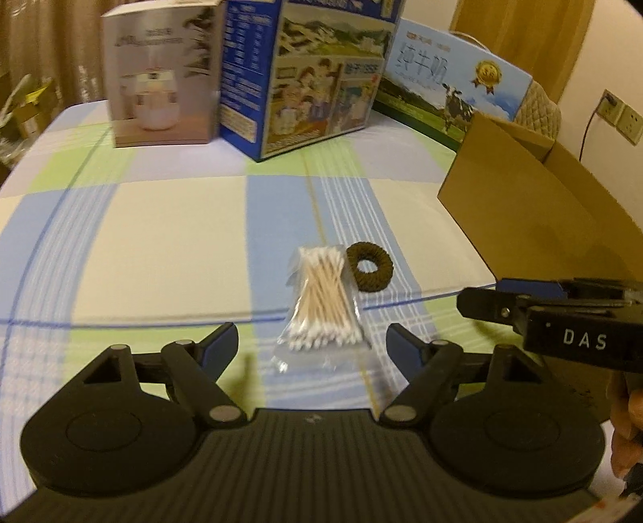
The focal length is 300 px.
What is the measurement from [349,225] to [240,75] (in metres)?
0.21

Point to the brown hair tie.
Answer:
(370, 266)

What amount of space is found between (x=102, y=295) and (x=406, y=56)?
1.870ft

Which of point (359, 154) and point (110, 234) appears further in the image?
point (359, 154)

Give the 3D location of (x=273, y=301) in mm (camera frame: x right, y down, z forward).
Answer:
(-31, 36, 226)

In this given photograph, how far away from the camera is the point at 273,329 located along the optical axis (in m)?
0.21

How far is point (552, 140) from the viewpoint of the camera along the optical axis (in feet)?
1.08

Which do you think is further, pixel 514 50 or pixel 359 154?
pixel 514 50

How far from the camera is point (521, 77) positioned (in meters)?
0.34

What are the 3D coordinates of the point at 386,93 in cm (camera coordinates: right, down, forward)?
(14.0, -31.2, 50.8)

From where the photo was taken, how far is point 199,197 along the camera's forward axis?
11.26 inches

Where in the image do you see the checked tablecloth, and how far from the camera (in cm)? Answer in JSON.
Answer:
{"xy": [160, 241], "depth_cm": 24.1}

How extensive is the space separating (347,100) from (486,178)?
0.22 meters

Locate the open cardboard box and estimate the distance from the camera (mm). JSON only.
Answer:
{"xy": [522, 225], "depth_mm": 244}

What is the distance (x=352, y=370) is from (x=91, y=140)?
446 millimetres

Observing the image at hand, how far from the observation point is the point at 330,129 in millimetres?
400

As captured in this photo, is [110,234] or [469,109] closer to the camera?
[110,234]

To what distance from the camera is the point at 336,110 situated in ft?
1.25

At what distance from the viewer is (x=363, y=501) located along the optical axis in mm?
37

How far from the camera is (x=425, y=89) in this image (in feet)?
1.50
